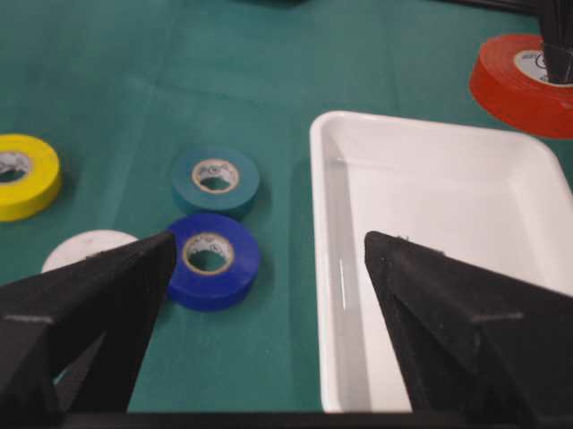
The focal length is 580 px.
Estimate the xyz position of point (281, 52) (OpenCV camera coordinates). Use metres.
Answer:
(-0.003, -0.179, 0.611)

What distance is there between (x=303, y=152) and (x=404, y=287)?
15.87 inches

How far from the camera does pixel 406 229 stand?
479 mm

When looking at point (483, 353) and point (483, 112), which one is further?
point (483, 112)

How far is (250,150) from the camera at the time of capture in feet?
1.665

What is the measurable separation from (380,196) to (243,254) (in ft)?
0.487

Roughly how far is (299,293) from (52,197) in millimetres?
198

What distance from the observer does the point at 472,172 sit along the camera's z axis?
0.528 metres

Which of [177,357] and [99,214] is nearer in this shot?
[177,357]

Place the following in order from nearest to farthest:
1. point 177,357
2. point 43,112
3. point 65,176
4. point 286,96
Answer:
point 177,357 → point 65,176 → point 43,112 → point 286,96

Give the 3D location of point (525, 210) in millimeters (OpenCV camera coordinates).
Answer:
(212, -10, 512)

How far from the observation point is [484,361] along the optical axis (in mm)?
83

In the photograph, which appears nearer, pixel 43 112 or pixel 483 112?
pixel 43 112

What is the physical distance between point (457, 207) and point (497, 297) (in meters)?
0.425

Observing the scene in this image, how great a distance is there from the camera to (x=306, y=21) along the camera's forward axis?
0.660 m

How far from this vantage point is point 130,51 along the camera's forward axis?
0.570 m

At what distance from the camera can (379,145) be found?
0.504 metres

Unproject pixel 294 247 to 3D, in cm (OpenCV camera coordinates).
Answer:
(0.7, 1.9, 44.6)

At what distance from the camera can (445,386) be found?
0.386ft

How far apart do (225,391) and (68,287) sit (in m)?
0.277

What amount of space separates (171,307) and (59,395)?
0.282 meters

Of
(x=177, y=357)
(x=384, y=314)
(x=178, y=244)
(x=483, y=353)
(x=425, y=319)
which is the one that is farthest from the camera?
(x=178, y=244)

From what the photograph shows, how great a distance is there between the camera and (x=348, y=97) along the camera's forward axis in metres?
0.580
